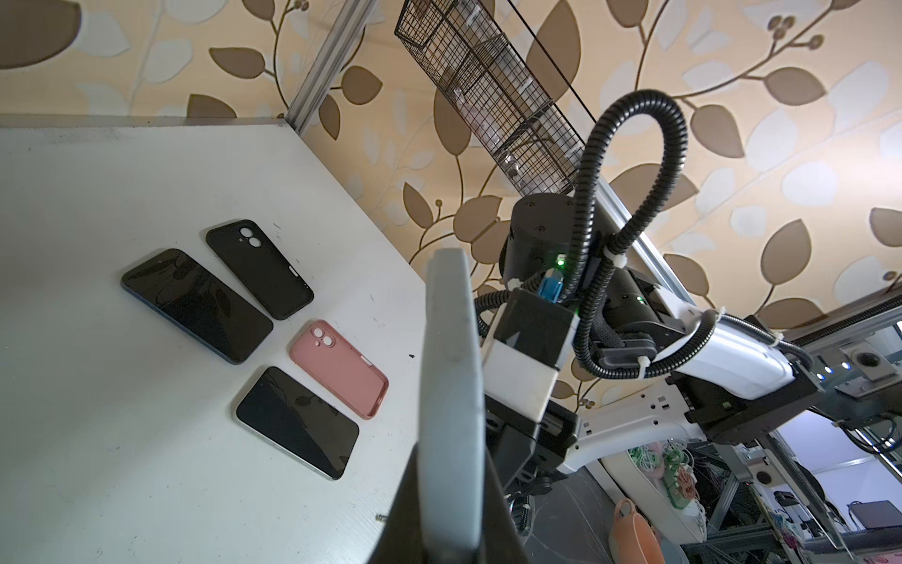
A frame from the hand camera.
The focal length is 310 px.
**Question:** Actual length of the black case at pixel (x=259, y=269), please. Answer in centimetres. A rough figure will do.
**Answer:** ~15 cm

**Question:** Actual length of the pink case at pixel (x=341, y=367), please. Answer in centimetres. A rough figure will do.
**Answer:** ~15 cm

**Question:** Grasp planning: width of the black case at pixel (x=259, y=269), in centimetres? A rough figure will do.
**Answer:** ~7 cm

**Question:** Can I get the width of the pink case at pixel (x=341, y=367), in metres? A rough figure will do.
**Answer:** ~0.07 m

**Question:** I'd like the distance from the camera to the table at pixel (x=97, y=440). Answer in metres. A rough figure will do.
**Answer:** ~0.27 m

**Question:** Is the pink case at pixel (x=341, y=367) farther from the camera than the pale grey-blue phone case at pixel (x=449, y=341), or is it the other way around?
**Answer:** the pink case

